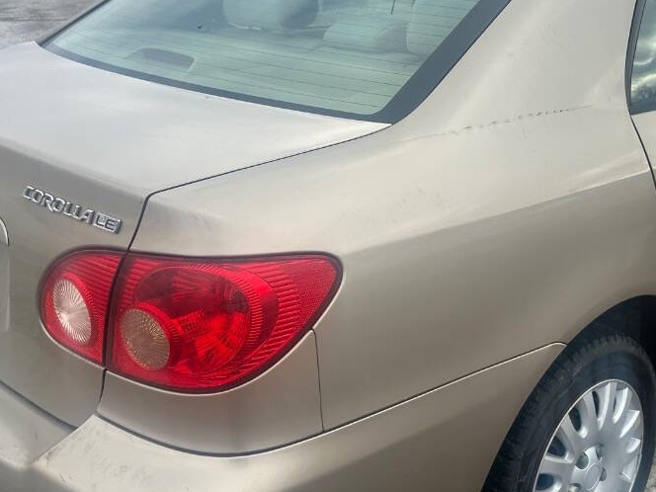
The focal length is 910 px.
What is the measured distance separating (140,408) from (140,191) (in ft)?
1.16

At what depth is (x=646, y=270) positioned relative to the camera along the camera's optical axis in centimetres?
196

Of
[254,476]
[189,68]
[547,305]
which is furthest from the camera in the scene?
[189,68]

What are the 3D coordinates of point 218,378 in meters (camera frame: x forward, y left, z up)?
(1.47, 0.17, -0.21)

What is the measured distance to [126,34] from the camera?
8.15 ft

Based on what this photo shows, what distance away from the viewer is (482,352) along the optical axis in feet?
5.46

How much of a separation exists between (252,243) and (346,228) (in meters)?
0.16

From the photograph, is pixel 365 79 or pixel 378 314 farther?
pixel 365 79

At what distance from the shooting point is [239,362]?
1459 mm

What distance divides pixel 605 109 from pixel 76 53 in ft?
4.46

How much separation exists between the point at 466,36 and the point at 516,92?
0.17 metres

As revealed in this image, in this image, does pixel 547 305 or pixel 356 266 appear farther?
pixel 547 305

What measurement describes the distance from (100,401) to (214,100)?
0.67 m

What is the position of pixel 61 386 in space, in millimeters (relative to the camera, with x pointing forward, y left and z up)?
(1661, 459, -245)

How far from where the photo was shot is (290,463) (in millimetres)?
1484

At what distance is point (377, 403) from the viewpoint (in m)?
1.55

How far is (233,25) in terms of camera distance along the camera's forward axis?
2.36 m

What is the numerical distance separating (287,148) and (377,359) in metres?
0.41

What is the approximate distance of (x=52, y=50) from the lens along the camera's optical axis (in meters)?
2.52

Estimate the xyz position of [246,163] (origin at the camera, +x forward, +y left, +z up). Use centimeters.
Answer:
(158, 14, 14)

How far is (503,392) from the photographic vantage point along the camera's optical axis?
172 centimetres

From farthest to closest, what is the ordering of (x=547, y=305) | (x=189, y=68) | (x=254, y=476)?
(x=189, y=68)
(x=547, y=305)
(x=254, y=476)

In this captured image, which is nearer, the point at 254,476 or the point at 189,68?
the point at 254,476
